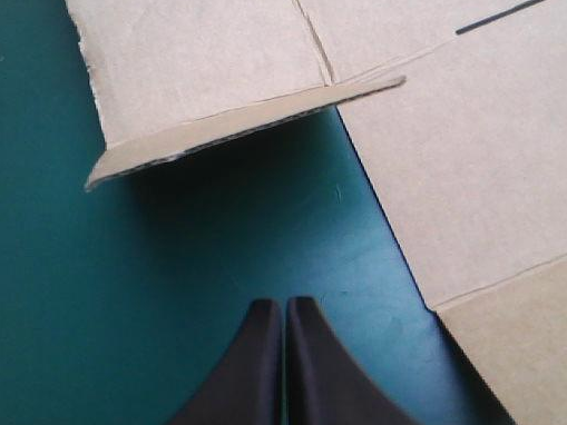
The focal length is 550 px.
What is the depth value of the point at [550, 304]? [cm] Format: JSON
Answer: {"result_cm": 19.7}
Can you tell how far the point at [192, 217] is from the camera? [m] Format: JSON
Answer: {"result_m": 0.217}
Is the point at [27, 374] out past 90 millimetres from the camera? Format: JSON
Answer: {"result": true}
